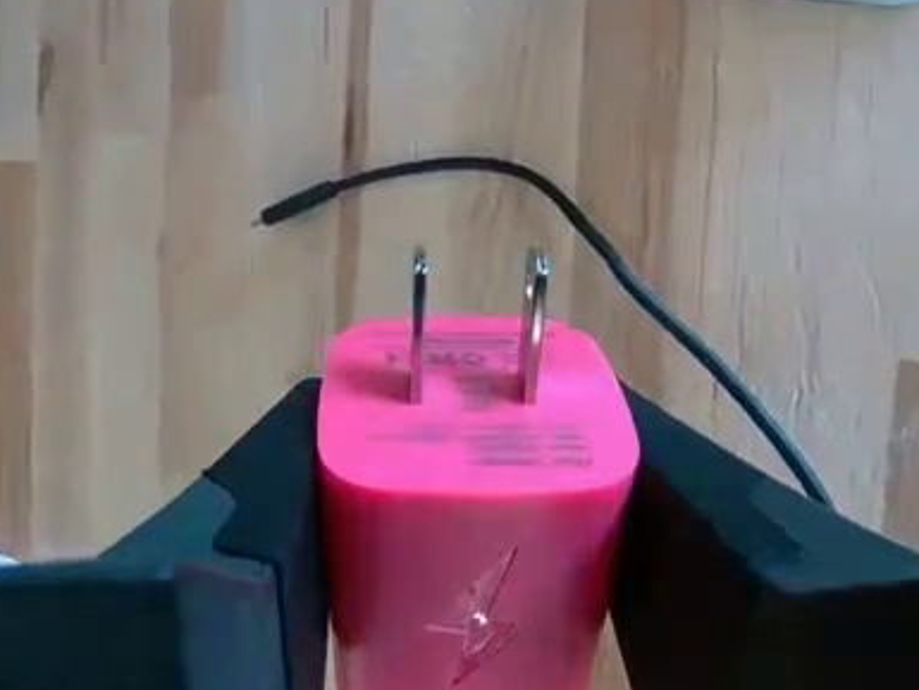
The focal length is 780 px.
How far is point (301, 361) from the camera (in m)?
0.289
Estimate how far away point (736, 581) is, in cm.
6.2
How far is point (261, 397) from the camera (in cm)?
29.9
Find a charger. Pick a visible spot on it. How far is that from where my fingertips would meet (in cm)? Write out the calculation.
Where the fingertips would meet: at (480, 419), depth ≈ 10.9 cm
Charger: at (476, 476), depth ≈ 7.5 cm
Forward = object depth − fingertip depth = 7.5 − 10.9 = -3.4 cm
Right of the fingertips ≈ -0.4 cm
Down from the fingertips ≈ 0.0 cm
Total distance = √(forward² + right² + down²) = √((-3.4)² + (-0.4)² + 0.0²) = 3.4 cm
